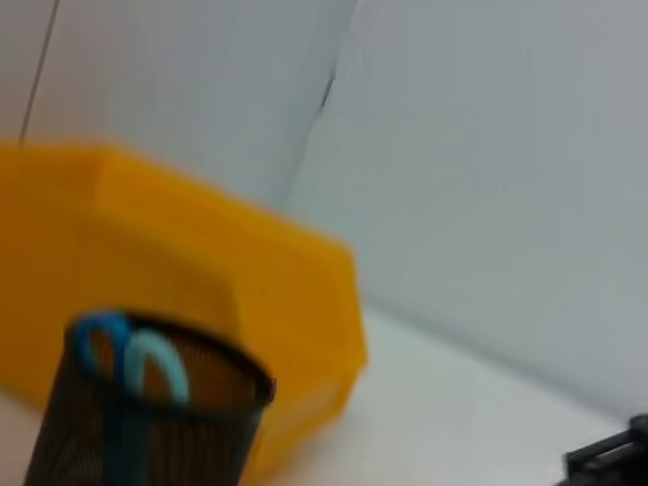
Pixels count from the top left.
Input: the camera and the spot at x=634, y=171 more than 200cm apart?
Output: no
